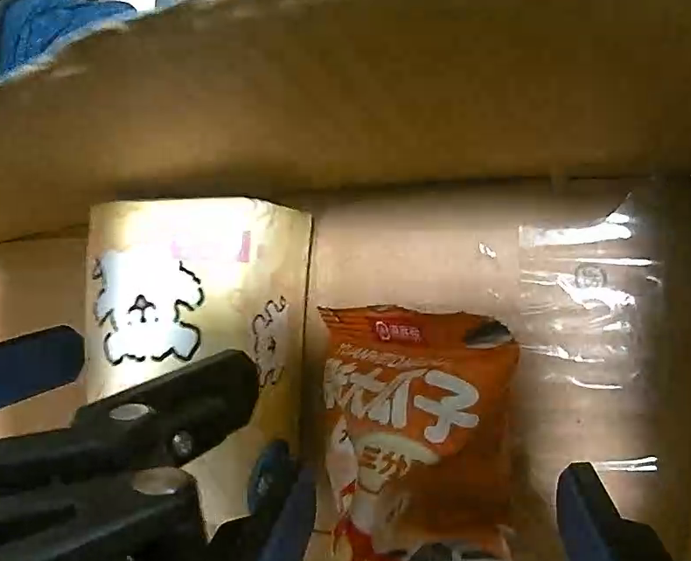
**Checking: how far is the spot at pixel (x=393, y=421) from my camera right now? Roughly is fine. Answer in a sentence.**
I'd say 5 inches.

**depth from camera for the spot at pixel (x=251, y=340)
Roughly is fine. Tell me briefly.**
6 inches or so.

**At which pixel can you see the orange sunflower-seed snack bag, and how far away, in inches?**
(x=429, y=457), 5 inches

